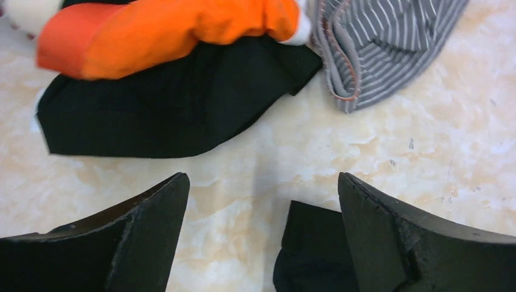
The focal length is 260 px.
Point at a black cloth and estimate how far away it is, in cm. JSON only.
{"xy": [165, 112], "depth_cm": 22.0}
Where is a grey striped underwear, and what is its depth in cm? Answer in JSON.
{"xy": [380, 38], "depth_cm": 23.0}
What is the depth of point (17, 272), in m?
0.051
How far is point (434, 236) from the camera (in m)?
0.066
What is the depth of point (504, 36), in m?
0.261
